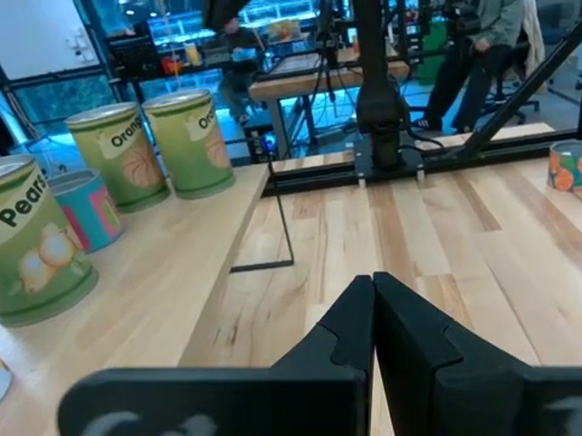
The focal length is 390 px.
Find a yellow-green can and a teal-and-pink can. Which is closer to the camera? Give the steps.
Yellow-green can: at (180, 113), depth ~ 36.5 cm
Teal-and-pink can: at (78, 187), depth ~ 32.6 cm
Compare the depths: 32.6 < 36.5
Closer: teal-and-pink can
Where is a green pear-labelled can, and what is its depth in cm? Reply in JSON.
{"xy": [10, 241], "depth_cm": 24.0}
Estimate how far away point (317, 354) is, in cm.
6.2
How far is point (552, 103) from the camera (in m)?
3.384
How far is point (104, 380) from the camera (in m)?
0.035
